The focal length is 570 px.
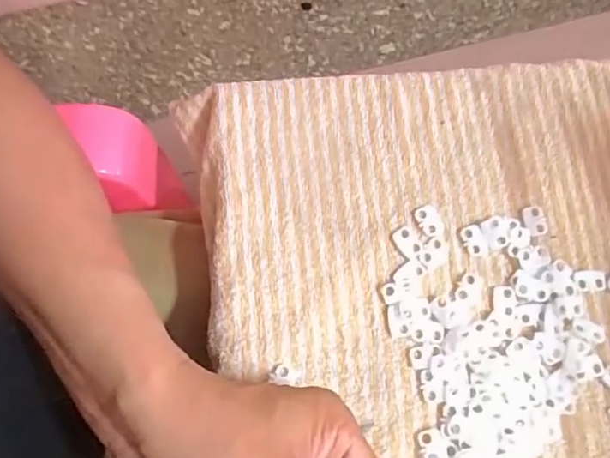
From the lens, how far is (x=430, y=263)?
32.8 cm

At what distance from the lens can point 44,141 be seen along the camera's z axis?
11.45 inches

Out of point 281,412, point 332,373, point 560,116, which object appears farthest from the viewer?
point 560,116

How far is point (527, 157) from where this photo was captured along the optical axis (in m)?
0.350

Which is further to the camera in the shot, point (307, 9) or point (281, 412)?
point (307, 9)

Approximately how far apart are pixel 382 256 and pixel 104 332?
158 mm

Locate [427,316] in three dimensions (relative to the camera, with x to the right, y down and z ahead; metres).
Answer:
(0.070, 0.050, 0.319)

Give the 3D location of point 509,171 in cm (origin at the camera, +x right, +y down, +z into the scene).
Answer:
(12.6, -3.5, 34.7)

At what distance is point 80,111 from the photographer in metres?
0.352

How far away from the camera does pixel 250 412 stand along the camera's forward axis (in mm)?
240

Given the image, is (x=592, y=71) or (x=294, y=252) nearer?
(x=294, y=252)

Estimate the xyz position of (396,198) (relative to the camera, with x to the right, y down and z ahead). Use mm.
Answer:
(55, -18, 339)

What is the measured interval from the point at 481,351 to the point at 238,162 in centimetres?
17.8

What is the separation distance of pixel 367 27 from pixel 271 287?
0.734 meters

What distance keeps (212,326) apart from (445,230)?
14.7 cm

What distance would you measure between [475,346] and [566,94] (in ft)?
0.572

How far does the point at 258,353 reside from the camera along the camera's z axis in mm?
311

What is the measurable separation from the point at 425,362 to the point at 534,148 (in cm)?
15.1

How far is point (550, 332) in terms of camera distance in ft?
1.035

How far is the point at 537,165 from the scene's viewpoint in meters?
0.348

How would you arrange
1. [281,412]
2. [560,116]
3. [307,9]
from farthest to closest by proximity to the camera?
1. [307,9]
2. [560,116]
3. [281,412]

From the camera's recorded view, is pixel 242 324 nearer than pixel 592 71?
Yes

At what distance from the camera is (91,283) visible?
0.258 metres
